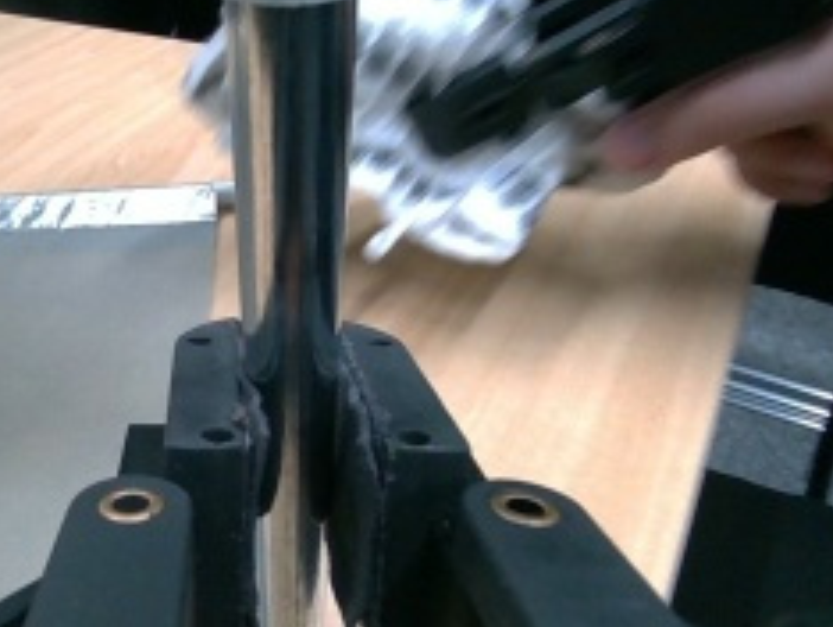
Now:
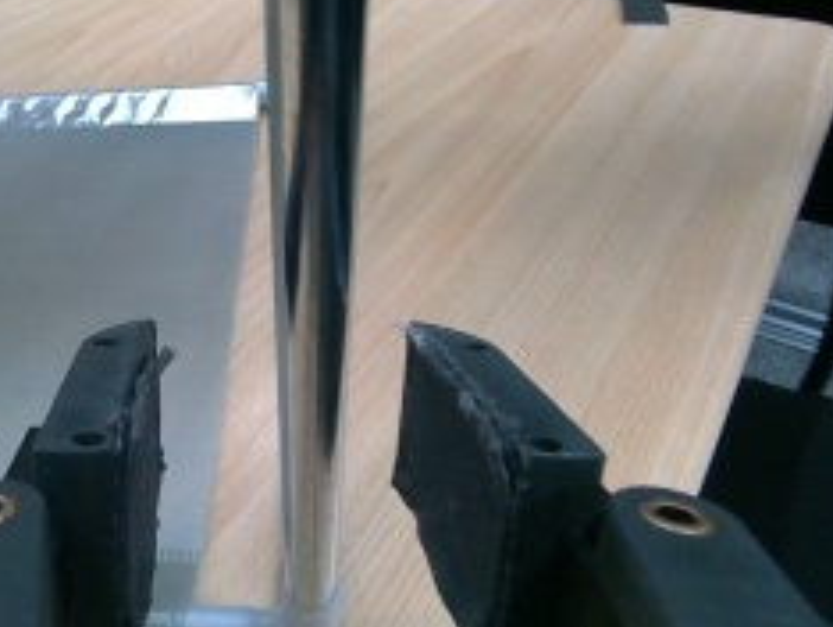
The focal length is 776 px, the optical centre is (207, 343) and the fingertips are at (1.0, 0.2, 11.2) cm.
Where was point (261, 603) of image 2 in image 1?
out of view
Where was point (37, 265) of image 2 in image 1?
out of view
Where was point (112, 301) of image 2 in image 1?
[75, 418]
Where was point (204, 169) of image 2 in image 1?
[165, 273]
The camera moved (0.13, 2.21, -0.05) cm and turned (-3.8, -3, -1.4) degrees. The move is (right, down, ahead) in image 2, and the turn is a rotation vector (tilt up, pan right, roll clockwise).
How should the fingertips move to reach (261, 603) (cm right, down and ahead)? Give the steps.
Same point in image 1: out of view, so can't triangulate
Depth by eye ≈ 18.0 cm
Right of the camera = (x − centre x) × depth / focal length = (261 − 207) × 18.0 / 776 = 1.3 cm
Down from the camera = (y − centre y) × depth / focal length = (603 − 343) × 18.0 / 776 = 6.0 cm
Offset = (right, down, depth) − fingertips = (1.3, 6.0, 18.0) − (1.0, 0.2, 11.2) = (0.3, 5.8, 6.8) cm
If I closed now, would that point be between the fingertips? no
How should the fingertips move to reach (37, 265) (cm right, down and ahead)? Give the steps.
Same point in image 1: out of view, so can't triangulate
Depth by eye ≈ 28.6 cm
Right of the camera = (x − centre x) × depth / focal length = (37 − 207) × 28.6 / 776 = -6.3 cm
Down from the camera = (y − centre y) × depth / focal length = (265 − 343) × 28.6 / 776 = -2.9 cm
Offset = (right, down, depth) − fingertips = (-6.3, -2.9, 28.6) − (1.0, 0.2, 11.2) = (-7.3, -3.1, 17.4) cm
If I closed now, would that point be between the fingertips? no
